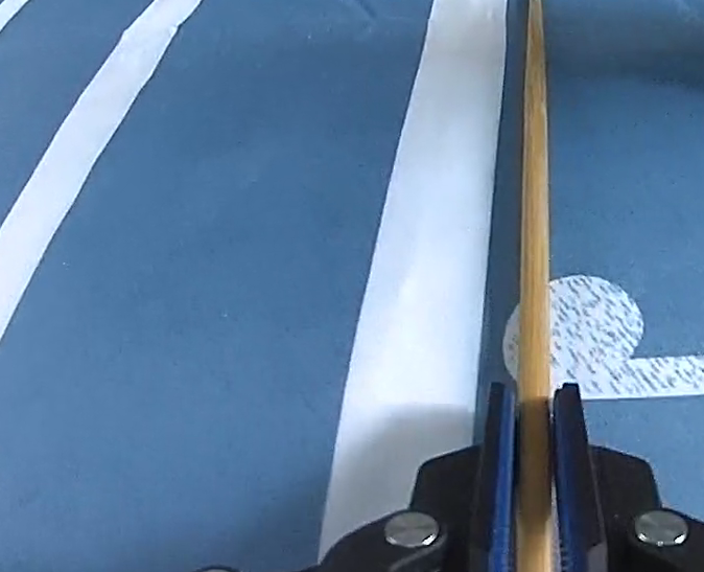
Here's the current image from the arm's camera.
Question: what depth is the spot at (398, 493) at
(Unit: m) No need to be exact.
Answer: 0.13 m

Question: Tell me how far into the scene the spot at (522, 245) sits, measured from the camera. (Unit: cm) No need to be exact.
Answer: 15 cm

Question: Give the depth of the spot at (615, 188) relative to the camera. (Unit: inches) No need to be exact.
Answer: 6 in

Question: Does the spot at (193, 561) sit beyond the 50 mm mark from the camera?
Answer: Yes

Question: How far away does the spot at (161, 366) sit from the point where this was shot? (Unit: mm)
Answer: 153 mm

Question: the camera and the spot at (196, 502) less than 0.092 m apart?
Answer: No

